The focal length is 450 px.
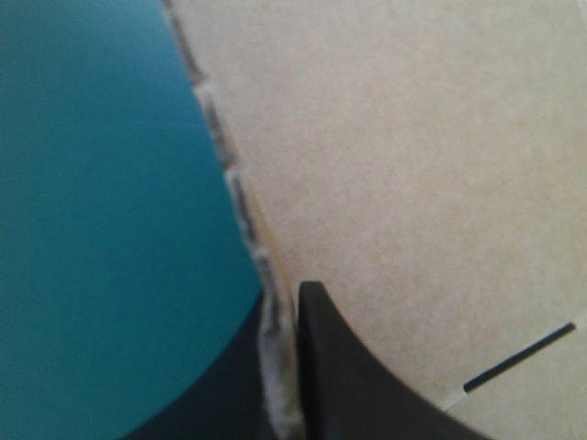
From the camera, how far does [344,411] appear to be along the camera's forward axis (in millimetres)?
64

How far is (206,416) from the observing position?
0.207 feet

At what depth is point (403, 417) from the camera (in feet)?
0.20

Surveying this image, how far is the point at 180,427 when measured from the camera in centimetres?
6.0

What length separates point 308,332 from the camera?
3.61 inches

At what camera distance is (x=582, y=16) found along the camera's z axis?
207 millimetres

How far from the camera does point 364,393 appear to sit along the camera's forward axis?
6.9 centimetres

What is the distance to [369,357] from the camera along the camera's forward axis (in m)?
0.08
